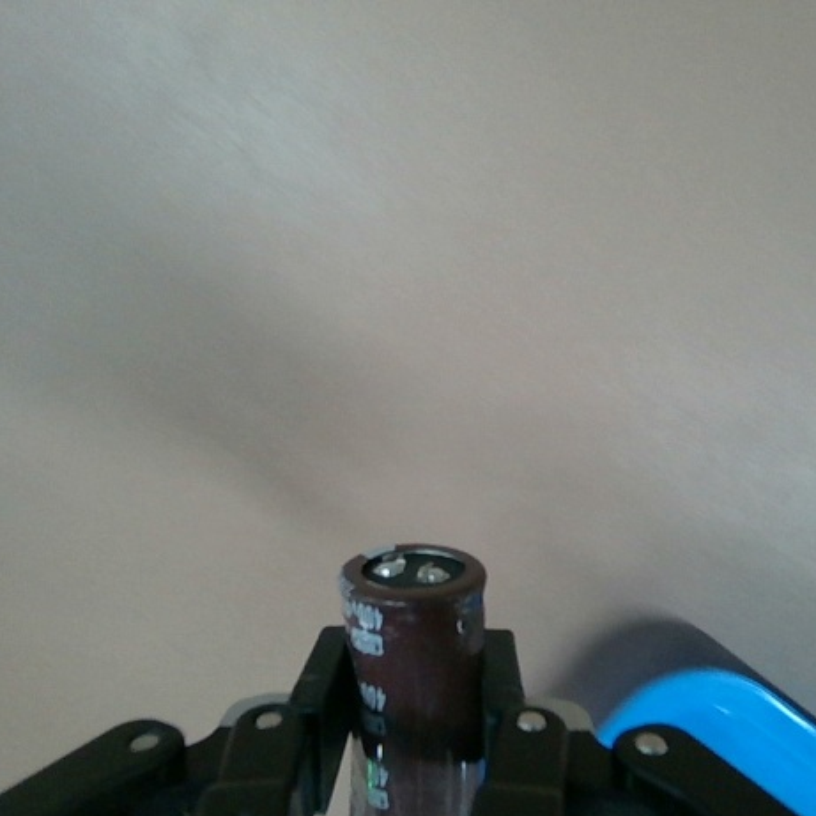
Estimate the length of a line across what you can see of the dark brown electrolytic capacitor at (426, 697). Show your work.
Actual size ≈ 2.4 cm
Opposite edges: (360, 697), (482, 697)
Size in the image = 482 − 360 = 122 px
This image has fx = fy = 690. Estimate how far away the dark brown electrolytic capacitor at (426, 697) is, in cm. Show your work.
Depth = focal length × actual size / size in the image = 690 × 2.4 / 122 = 13.6 cm
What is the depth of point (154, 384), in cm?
27.6
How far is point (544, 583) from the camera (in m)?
0.281
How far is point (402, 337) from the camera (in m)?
0.266
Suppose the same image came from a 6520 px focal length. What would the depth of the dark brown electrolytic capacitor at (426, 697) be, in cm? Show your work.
Depth = focal length × actual size / size in the image = 6520 × 2.4 / 122 = 128.3 cm
